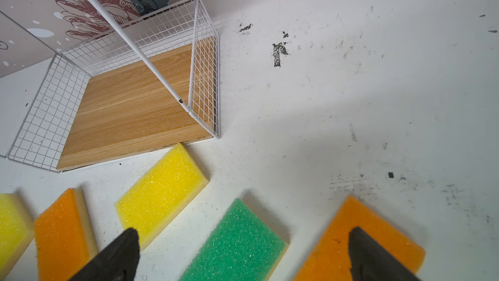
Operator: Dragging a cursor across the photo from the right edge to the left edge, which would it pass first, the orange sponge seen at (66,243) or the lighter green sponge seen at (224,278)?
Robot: the lighter green sponge
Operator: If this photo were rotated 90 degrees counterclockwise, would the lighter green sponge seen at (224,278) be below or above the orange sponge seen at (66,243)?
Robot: above
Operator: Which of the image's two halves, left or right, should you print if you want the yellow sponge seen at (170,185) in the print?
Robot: left
